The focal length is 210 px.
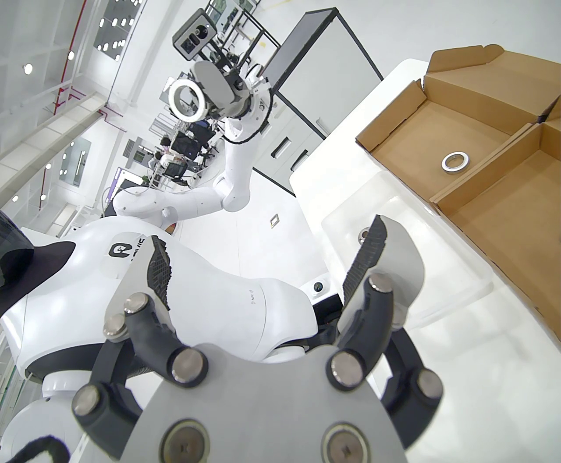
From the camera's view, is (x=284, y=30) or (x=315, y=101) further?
(x=284, y=30)

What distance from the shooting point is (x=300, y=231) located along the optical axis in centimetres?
187.4

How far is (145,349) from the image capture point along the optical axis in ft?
0.200

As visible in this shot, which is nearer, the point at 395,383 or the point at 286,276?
the point at 395,383

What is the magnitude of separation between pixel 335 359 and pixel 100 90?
6706 mm

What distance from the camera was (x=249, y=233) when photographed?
2.596 m

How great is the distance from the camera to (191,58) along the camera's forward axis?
324 millimetres

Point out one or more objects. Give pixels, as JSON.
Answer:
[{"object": "small ring", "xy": [455, 160]}]

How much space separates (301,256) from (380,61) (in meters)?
1.897

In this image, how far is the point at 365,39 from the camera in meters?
2.083

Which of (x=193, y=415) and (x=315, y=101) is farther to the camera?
(x=315, y=101)

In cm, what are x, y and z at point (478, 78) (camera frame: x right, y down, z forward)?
(50.3, -34.0, 43.8)

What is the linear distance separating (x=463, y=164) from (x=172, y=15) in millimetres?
5636

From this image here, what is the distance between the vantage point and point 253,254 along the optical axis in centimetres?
235.4

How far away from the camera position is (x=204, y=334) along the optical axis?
1.333ft

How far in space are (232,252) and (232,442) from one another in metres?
2.733

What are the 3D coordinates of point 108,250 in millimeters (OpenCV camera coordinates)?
(-265, 48, 346)

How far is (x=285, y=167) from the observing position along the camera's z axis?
3.577 feet
